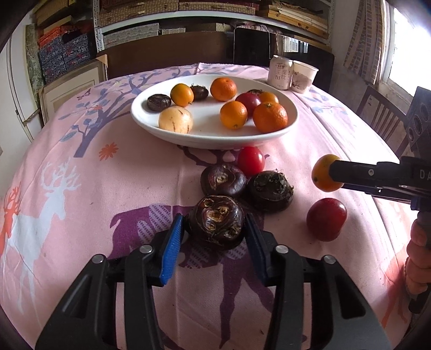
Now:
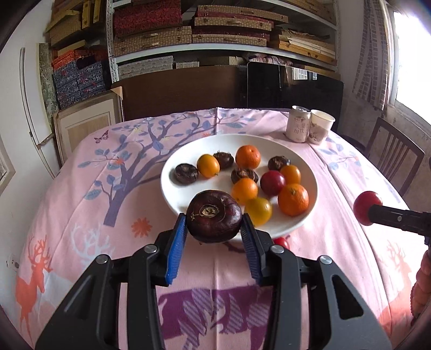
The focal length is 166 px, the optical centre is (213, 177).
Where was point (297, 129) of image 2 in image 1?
[278, 75]
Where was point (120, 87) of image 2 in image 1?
[105, 55]
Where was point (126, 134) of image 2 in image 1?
[107, 87]
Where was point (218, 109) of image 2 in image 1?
[200, 64]
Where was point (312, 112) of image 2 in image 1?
[294, 61]
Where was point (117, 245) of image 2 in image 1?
[82, 172]
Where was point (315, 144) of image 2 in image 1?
[298, 92]
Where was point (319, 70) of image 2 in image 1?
[309, 41]
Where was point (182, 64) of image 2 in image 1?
[168, 31]
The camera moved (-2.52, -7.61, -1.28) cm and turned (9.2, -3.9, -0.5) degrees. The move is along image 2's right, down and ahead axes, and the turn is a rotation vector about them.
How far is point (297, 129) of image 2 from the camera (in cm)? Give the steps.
Match in image 1: (278, 75)
Lens distortion: too large to triangulate
Estimated depth ≈ 38.0 cm
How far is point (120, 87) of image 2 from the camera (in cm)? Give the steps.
Match in image 1: (105, 55)
Lens distortion: too large to triangulate
Estimated depth ≈ 85.2 cm
